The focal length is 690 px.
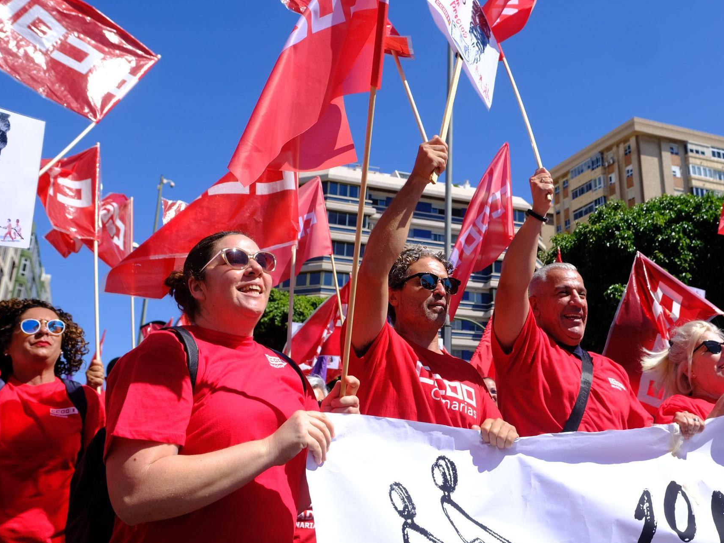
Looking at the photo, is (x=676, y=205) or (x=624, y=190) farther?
(x=624, y=190)

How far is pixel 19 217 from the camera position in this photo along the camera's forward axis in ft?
10.7

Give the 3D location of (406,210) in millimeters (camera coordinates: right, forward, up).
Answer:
(154, 2381, 213)

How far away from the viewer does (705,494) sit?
2705 mm

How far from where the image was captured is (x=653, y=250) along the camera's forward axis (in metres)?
18.4

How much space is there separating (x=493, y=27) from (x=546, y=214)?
4.37 feet

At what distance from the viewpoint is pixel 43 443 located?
3.17m

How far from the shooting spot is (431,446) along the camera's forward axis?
2.36 m

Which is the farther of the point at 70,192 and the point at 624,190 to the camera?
the point at 624,190

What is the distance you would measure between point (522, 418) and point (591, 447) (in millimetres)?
390

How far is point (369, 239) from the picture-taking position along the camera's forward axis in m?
2.40

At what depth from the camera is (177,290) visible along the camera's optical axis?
2.54m

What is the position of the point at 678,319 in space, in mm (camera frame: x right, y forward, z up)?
(2753, 6016, -415)

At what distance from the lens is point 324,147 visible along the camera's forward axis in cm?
298

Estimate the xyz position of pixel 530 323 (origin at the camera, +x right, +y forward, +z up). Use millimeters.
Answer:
(710, 2906, -221)

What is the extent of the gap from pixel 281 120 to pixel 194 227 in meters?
2.31

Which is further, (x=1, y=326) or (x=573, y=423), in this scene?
(x=1, y=326)

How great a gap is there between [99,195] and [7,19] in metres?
2.04

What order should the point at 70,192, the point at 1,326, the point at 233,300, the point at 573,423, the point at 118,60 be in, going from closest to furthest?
the point at 233,300 → the point at 573,423 → the point at 1,326 → the point at 118,60 → the point at 70,192

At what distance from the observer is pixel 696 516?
8.61 feet

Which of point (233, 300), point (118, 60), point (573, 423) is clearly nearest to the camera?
point (233, 300)

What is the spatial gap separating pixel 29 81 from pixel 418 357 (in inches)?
128

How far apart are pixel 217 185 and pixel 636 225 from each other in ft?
55.0
